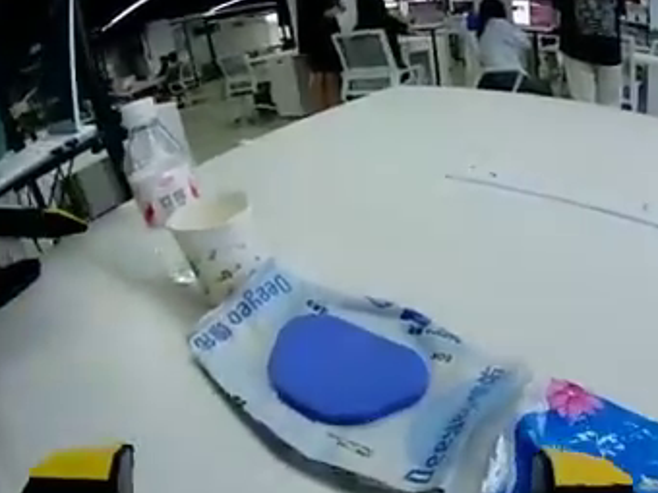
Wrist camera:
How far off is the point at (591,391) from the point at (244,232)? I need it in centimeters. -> 26.7 centimeters.
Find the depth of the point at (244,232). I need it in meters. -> 0.308 meters.
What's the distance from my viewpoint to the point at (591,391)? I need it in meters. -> 0.201 meters.
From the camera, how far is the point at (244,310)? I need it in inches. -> 11.9 inches.
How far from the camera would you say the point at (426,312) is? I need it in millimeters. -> 292 millimeters.
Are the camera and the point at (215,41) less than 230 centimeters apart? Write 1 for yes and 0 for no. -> 0
